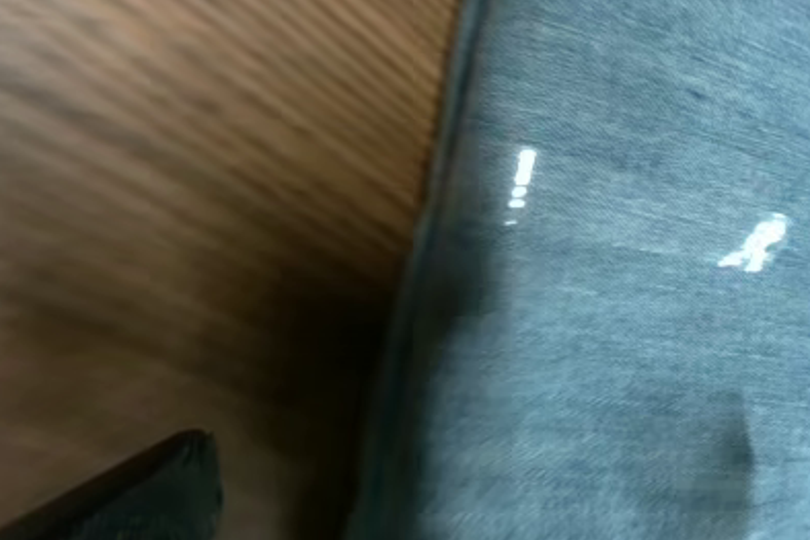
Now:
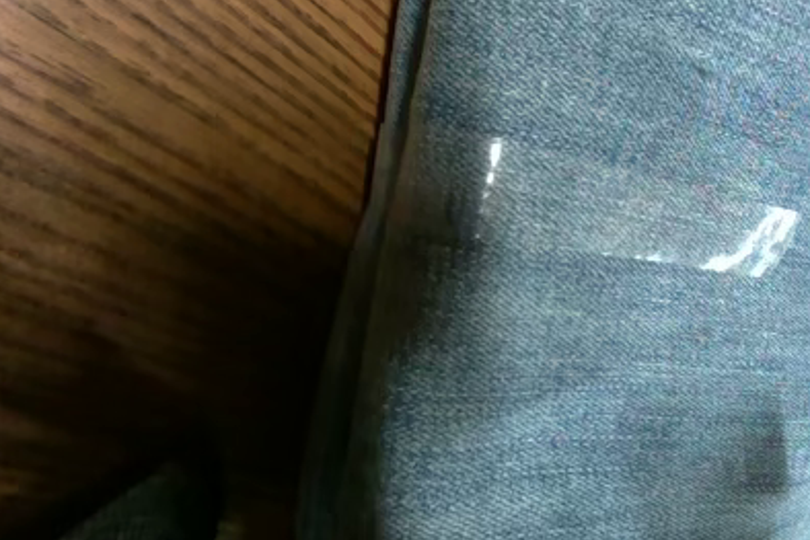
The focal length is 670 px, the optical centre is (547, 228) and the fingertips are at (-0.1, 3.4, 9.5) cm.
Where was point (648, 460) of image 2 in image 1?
[653, 425]
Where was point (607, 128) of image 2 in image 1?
[615, 140]
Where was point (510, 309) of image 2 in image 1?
[533, 284]
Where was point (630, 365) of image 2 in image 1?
[638, 342]
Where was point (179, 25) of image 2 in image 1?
[284, 59]
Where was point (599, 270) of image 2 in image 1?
[609, 257]
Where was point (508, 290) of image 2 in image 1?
[532, 268]
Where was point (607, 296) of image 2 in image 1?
[616, 281]
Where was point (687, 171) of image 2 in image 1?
[686, 178]
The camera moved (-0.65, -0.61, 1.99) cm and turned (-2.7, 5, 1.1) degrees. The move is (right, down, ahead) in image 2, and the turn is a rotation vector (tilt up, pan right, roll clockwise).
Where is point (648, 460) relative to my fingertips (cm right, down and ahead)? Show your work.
Match in image 1: (653, 425)
Lens distortion: small
Corrected for the turn = (653, 425) rotated by (2.7, -5, -1.1) degrees = (596, 388)
Parallax in y = 388 − 460 = -72 px
Pixels from centre = 388 − 228 = 160 px
Depth = (focal length × move down − pixels from centre × move ahead) / parallax = (670 × (-0.61) − 160 × 1.99) / (-72) = (-408.7 − 318.4) / (-72) = -727.1 / (-72) = 10.1 cm
Right of the camera = (x − centre x) × depth / focal length = (648 − 547) × 10.1 / 670 = 1.5 cm
Down from the camera = (y − centre y) × depth / focal length = (460 − 228) × 10.1 / 670 = 3.5 cm
From the fingertips = (right, down, depth) − fingertips = (1.5, 3.5, 10.1) − (-0.1, 3.4, 9.5) = (1.6, 0.1, 0.6) cm
Between the fingers? yes
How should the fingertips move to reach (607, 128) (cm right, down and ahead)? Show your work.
Match in image 1: (615, 140)
Lens distortion: small
Corrected for the turn = (615, 140) rotated by (2.7, -5, -1.1) degrees = (555, 107)
Parallax in x = 555 − 607 = -52 px
Pixels from centre = 555 − 547 = 8 px
Depth = (focal length × move right − pixels from centre × move ahead) / parallax = (670 × (-0.65) − 8 × 1.99) / (-52) = (-435.5 − 15.92) / (-52) = -451.42 / (-52) = 8.7 cm
Right of the camera = (x − centre x) × depth / focal length = (607 − 547) × 8.7 / 670 = 0.8 cm
Down from the camera = (y − centre y) × depth / focal length = (128 − 228) × 8.7 / 670 = -1.3 cm
From the fingertips = (right, down, depth) − fingertips = (0.8, -1.3, 8.7) − (-0.1, 3.4, 9.5) = (0.9, -4.7, -0.8) cm
Between the fingers? no
